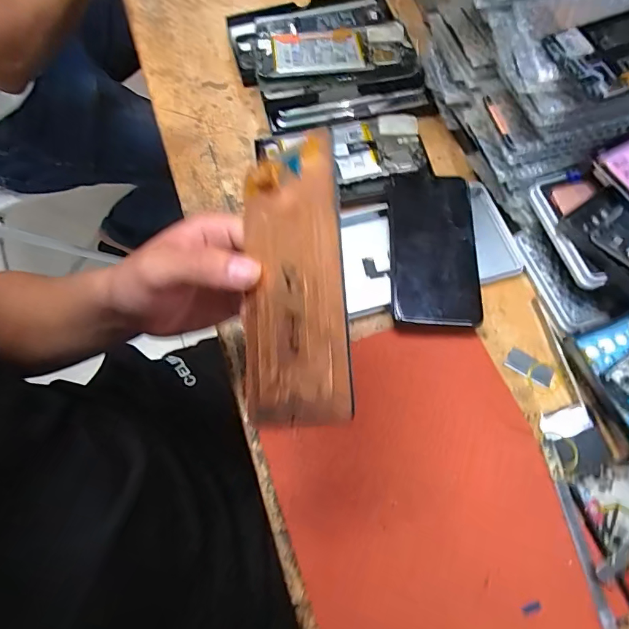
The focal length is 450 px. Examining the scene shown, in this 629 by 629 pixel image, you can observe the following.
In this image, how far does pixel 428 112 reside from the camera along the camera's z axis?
1.616ft

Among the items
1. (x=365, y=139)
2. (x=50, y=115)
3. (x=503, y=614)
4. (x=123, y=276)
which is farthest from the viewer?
(x=50, y=115)

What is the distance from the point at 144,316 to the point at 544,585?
32.8cm

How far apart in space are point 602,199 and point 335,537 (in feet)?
1.110

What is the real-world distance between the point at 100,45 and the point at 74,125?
0.582 feet

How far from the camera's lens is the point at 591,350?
1.140 ft

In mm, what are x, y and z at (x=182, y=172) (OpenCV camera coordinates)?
(-139, -149, 469)

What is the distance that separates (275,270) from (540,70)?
10.38 inches

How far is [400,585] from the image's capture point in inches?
12.42

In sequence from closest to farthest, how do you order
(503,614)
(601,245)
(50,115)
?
(503,614), (601,245), (50,115)

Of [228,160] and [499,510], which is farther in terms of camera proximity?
[228,160]

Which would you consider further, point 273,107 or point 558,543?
point 273,107

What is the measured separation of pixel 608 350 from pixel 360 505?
0.227 m

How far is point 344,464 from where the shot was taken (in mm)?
346

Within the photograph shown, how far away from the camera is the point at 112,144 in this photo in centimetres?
73.7

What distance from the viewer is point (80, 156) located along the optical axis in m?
0.734

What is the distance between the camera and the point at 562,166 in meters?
0.388

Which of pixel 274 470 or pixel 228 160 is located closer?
pixel 274 470

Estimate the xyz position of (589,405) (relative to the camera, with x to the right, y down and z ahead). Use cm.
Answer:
(22.3, 7.4, 36.0)

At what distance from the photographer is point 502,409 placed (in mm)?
365

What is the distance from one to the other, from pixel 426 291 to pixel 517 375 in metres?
0.105

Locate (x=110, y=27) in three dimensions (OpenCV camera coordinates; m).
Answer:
(-0.348, -0.490, 0.761)

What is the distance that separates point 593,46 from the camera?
0.324 m
